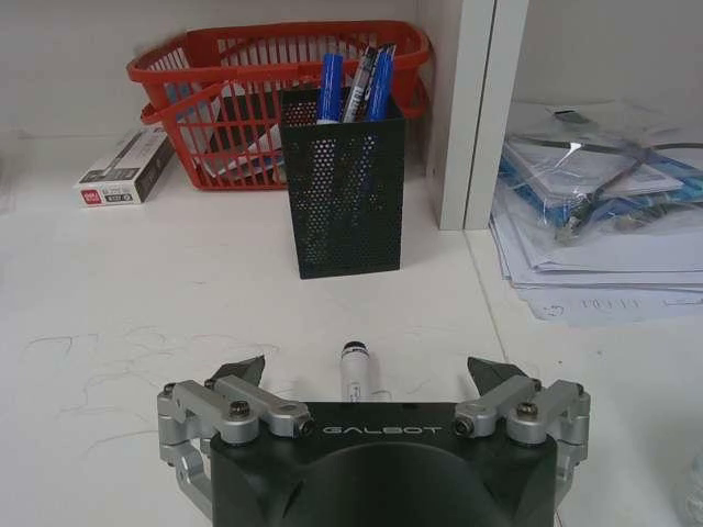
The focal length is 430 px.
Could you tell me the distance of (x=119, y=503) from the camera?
7.47 inches

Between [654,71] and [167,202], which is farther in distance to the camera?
[654,71]

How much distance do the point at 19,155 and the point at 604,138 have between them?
625mm

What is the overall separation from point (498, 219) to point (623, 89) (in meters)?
0.315

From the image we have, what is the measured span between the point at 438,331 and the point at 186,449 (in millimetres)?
156

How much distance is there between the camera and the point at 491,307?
0.274m

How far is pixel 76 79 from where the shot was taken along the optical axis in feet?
1.663

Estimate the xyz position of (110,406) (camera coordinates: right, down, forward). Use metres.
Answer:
(-0.127, 0.075, 0.229)

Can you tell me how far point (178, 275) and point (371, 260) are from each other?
14.3 cm

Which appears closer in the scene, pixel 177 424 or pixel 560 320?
pixel 177 424

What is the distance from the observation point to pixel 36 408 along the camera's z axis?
230 millimetres

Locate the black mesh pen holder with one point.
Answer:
(346, 181)

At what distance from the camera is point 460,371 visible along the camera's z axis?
0.780 ft

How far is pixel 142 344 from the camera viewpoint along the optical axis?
264 millimetres

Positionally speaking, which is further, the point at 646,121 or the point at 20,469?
the point at 646,121

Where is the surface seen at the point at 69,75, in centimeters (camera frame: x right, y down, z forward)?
(-32.9, -22.9, 50.4)

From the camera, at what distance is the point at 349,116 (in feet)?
0.960

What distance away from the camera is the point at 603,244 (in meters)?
0.297
